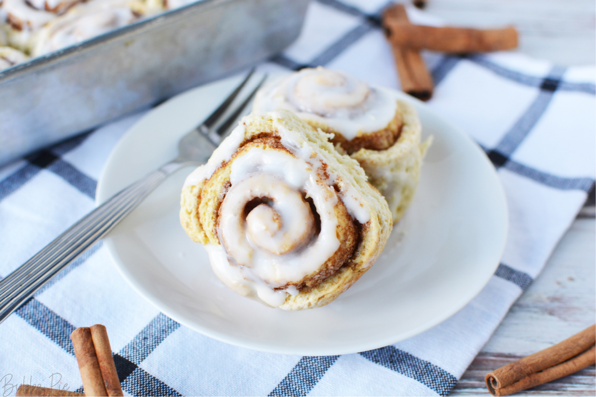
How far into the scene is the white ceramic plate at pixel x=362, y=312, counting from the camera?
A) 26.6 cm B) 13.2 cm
A
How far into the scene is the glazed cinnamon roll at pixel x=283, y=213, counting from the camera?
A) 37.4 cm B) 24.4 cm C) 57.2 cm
B
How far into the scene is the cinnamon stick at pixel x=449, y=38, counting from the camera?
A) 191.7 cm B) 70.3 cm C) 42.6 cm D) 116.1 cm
C
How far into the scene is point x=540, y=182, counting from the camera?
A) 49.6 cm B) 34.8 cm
B
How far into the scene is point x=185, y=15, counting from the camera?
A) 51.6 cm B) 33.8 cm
B
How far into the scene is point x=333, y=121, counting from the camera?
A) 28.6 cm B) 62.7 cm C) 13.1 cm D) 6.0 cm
A
